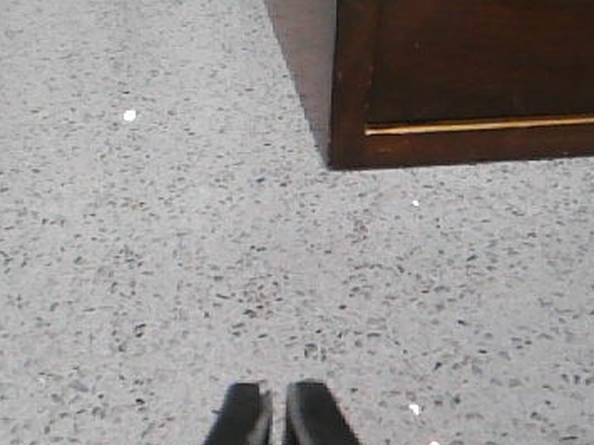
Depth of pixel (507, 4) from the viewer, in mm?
Roughly 237 mm from the viewpoint.
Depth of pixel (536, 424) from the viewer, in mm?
Roughly 177 mm from the viewpoint.
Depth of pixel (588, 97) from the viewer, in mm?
Roughly 260 mm from the viewpoint.
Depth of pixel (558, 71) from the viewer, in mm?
Roughly 253 mm from the viewpoint.
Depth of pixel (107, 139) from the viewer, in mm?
Roughly 262 mm from the viewpoint.
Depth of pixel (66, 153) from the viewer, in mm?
Roughly 254 mm from the viewpoint.
